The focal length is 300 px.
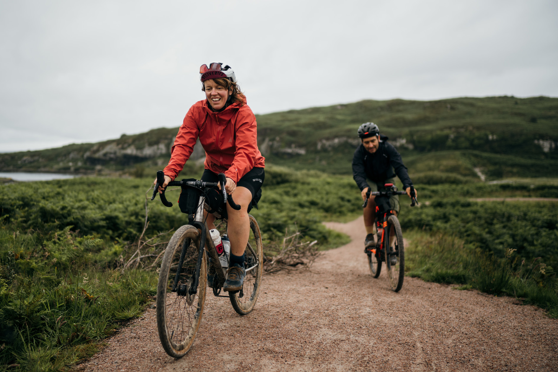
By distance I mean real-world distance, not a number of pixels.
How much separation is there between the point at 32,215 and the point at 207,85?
5.15 metres

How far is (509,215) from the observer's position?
1075 centimetres

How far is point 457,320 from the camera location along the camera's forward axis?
348 centimetres

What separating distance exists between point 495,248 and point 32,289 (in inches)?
362

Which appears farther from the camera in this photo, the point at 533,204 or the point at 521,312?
the point at 533,204

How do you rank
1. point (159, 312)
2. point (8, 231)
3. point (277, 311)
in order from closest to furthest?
point (159, 312) → point (277, 311) → point (8, 231)

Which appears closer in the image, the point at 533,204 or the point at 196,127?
the point at 196,127

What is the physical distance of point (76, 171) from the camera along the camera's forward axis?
6438 centimetres

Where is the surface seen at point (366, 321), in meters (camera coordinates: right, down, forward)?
(0.96, 1.49, 3.35)

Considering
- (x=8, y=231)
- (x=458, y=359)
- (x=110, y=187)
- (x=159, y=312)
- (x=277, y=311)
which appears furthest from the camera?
(x=110, y=187)

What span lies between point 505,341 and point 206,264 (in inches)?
118

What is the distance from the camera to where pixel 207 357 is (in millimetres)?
2533

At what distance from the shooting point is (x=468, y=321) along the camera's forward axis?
11.3ft

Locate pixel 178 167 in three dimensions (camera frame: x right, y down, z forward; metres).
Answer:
(-0.92, -0.17, 2.81)

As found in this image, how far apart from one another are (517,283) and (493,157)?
2665 inches

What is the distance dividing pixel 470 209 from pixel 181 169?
44.0 feet

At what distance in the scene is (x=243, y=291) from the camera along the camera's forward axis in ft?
12.4

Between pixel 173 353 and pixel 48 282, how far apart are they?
2.17 meters

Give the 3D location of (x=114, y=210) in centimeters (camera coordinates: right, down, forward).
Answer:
(-376, 55, 694)

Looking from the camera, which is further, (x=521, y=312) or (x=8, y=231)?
(x=8, y=231)

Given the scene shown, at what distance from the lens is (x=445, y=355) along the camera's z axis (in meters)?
2.71

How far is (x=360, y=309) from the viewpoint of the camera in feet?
12.2

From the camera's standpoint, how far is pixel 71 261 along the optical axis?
172 inches
